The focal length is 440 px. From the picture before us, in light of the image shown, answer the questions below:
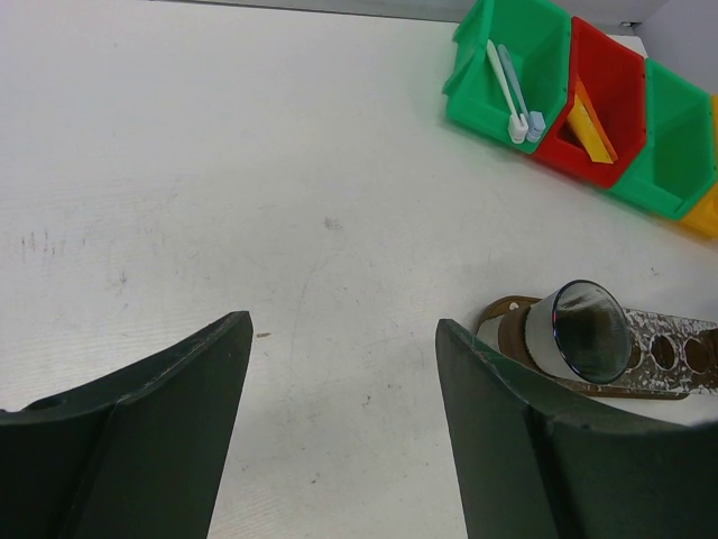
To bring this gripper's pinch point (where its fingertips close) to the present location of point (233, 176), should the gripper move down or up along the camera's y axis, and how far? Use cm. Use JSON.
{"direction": "up", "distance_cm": 11.0}

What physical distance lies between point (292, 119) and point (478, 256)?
0.822 ft

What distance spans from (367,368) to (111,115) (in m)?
0.330

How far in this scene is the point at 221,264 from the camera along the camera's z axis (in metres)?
0.395

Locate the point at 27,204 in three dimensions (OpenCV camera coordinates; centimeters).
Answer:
(-26.7, -5.6, 35.4)

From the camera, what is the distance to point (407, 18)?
57.0cm

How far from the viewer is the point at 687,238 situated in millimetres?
629

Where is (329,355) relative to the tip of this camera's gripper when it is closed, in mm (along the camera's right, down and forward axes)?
(-20, 57, 258)

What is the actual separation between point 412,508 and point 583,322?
22.5cm

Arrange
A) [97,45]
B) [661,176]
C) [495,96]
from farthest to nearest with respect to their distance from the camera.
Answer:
1. [661,176]
2. [495,96]
3. [97,45]

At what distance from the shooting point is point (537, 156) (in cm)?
53.7

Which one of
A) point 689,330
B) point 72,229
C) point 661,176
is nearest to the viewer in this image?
point 72,229

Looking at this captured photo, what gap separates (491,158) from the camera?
1.776 feet

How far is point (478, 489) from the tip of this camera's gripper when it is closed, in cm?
6.8

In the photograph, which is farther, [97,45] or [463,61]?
[463,61]

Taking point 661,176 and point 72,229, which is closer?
point 72,229

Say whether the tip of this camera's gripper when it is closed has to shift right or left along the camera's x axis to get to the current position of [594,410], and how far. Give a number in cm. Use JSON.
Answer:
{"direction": "right", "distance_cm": 4.5}

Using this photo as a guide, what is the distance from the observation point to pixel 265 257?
41.1cm

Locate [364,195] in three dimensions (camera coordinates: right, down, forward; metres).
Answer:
(0.008, -0.082, 0.465)

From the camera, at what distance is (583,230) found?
1.846 feet

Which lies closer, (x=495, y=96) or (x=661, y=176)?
(x=495, y=96)

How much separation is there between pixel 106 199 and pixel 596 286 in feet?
1.370

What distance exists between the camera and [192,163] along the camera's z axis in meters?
0.411

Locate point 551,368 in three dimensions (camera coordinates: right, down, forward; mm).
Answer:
(154, 75, 347)

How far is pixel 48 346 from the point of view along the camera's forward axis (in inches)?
13.14

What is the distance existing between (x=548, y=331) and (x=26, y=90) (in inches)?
18.82

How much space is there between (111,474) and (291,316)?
1.107 ft
